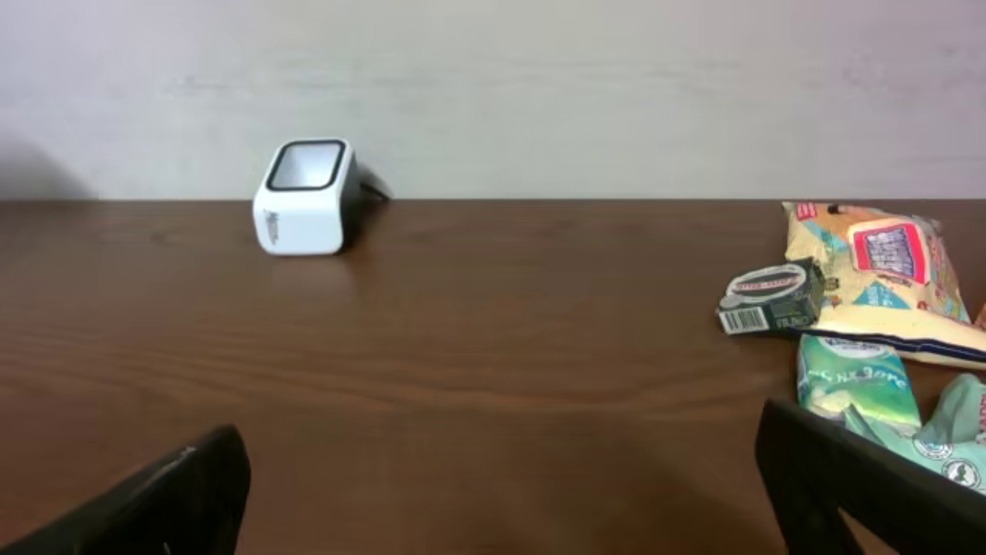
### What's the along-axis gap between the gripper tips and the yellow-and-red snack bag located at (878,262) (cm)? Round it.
Along the gripper's pointing direction, the yellow-and-red snack bag located at (878,262) lies ahead of the fingertips by 28 cm.

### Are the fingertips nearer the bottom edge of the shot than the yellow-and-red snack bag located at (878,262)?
Yes.

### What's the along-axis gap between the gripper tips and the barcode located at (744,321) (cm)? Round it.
Along the gripper's pointing direction, the barcode located at (744,321) lies ahead of the fingertips by 25 cm.

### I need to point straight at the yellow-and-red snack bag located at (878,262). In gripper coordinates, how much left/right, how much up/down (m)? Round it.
In gripper coordinates, pointing the fingers straight at the yellow-and-red snack bag located at (878,262) calls for a shift of 0.29 m to the right and 0.08 m down.

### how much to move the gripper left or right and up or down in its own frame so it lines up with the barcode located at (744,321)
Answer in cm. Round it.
To line the gripper up with the barcode located at (744,321) in its own frame, it should move 18 cm to the right and 11 cm down.

